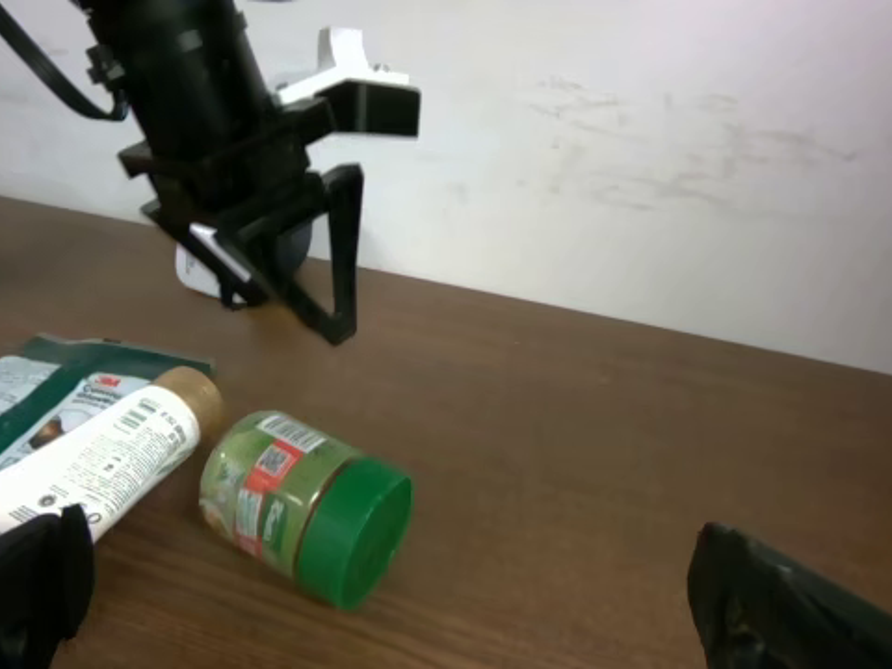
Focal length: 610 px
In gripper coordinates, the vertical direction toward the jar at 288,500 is down.
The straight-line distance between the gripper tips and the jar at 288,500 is 176mm.
